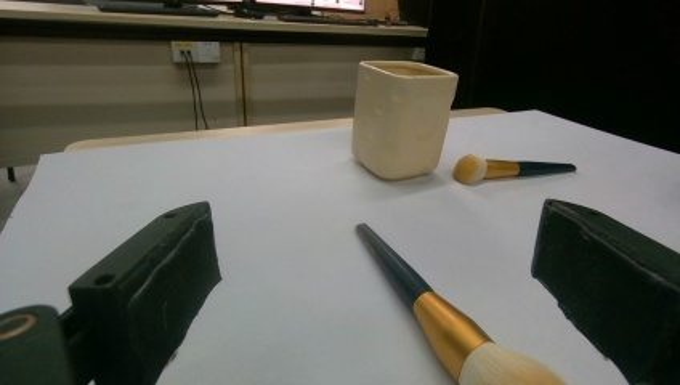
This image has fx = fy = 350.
I'd like to know the width of the cup. Roughly is fine. Don't use digits. Four inches
What is the true 3D distance from the makeup brush at (480, 363) to the cup at (404, 89)? Roughly is fine. Don't use digits. Nine inches
which is nearer, the cup or the makeup brush at (480, 363) The makeup brush
